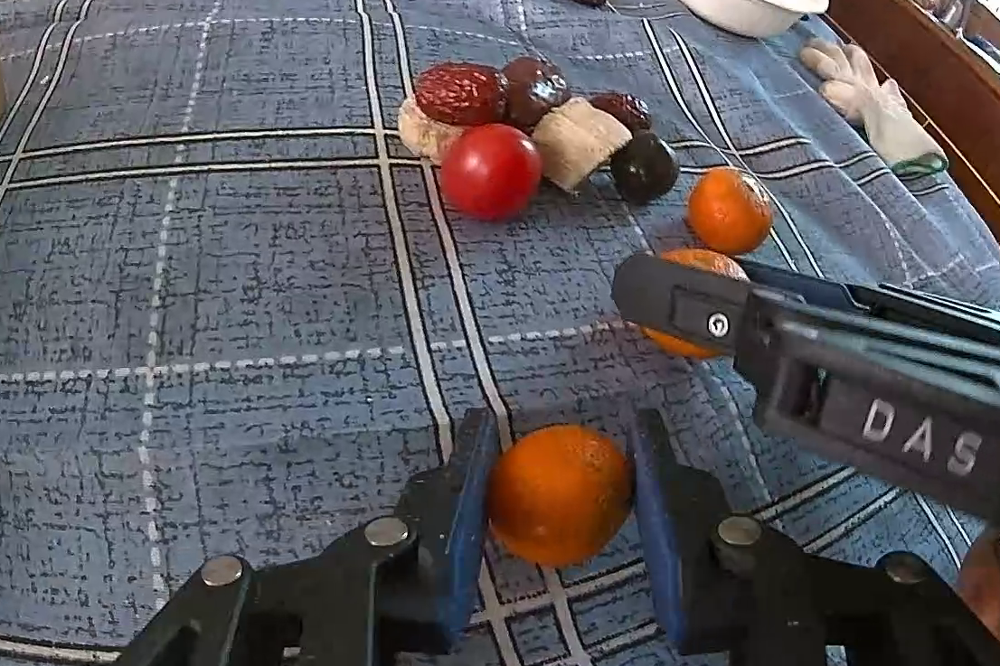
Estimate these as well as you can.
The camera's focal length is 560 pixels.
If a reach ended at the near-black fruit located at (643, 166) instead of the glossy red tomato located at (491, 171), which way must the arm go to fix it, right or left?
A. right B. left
B.
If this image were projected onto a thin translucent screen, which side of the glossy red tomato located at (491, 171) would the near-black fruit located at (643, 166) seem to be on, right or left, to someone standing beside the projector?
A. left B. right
B.
